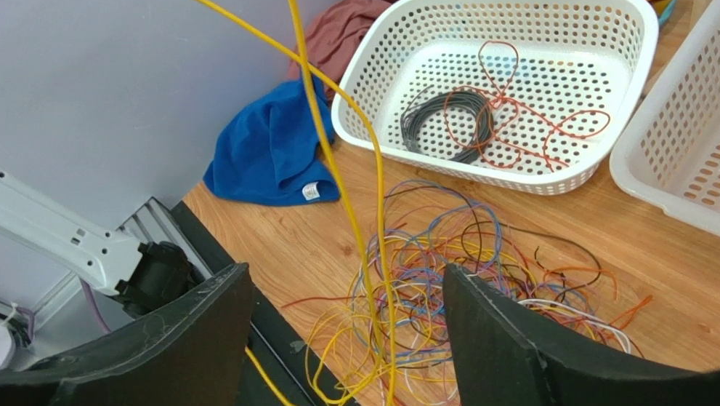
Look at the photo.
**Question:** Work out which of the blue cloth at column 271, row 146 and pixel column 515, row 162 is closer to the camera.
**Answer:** pixel column 515, row 162

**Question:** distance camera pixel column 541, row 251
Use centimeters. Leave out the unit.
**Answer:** 49.9

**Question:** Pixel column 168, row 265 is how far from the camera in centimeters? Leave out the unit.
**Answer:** 52.9

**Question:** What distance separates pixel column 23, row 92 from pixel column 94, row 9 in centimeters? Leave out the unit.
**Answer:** 15.3

